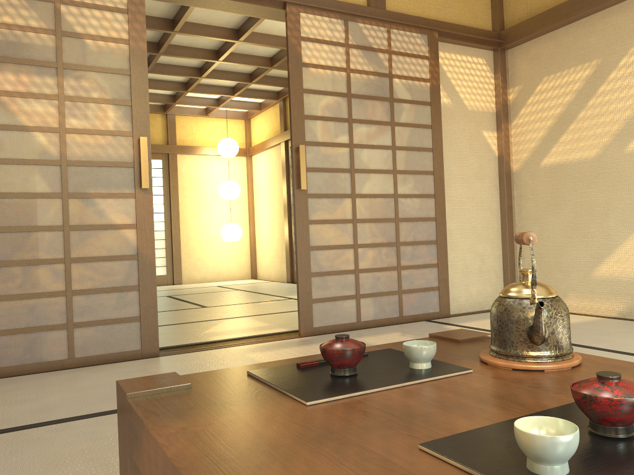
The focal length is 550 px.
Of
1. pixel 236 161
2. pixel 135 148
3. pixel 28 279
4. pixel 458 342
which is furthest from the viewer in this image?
pixel 236 161

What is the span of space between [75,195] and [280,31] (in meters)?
3.92

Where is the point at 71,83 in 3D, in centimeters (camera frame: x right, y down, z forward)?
(-137, -86, 307)

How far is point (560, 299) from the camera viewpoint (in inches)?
48.2

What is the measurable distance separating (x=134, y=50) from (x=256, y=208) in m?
6.63

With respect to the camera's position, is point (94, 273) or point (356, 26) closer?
point (94, 273)

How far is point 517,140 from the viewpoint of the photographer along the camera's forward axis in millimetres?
4702

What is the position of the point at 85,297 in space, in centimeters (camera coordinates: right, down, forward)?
(-130, 34, 308)

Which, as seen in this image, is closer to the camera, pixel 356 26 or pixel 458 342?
pixel 458 342

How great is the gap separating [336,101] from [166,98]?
17.9 ft

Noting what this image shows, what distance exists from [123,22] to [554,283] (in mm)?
3661

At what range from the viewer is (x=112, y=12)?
3.18 metres

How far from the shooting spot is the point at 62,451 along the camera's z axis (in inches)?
68.9

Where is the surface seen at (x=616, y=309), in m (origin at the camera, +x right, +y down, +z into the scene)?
(2.16, 0.52, 3.97)

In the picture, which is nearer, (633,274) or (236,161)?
(633,274)

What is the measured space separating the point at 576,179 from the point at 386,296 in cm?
174

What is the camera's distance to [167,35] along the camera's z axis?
5981 mm

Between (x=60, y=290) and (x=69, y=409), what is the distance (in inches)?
39.0

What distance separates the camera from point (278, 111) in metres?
8.88

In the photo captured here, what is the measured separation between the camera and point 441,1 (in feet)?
14.8

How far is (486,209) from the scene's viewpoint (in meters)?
4.68

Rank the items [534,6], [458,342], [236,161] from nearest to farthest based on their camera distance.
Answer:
1. [458,342]
2. [534,6]
3. [236,161]

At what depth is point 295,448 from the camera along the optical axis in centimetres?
78
